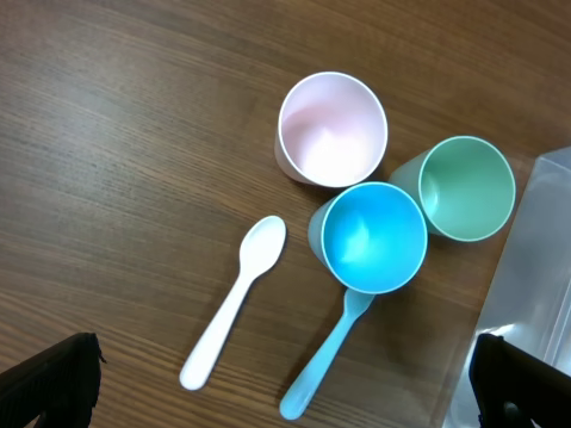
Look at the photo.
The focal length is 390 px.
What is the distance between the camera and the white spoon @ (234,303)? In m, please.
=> 0.322
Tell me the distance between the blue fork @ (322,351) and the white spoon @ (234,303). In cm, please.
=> 8.9
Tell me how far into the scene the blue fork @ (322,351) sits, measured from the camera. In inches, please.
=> 13.2
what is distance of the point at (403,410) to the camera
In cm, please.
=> 35.2
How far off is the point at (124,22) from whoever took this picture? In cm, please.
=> 32.0
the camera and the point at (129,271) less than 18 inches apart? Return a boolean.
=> true
